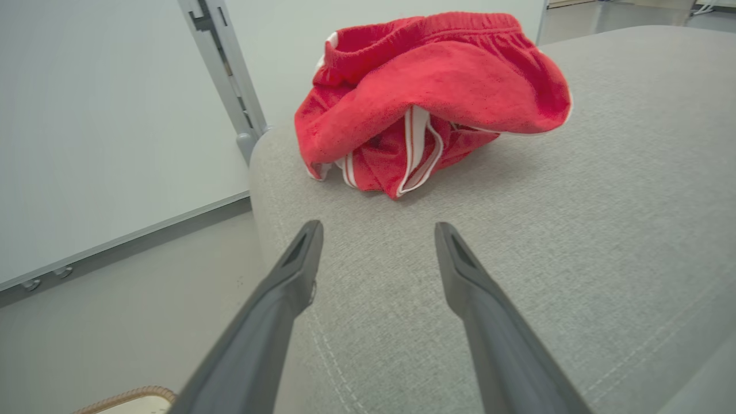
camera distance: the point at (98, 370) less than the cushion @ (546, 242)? No.
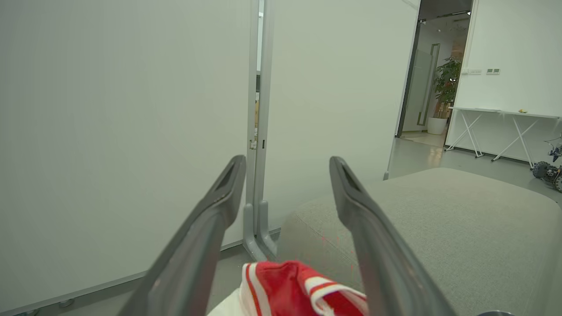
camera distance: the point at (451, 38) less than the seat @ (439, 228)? No.
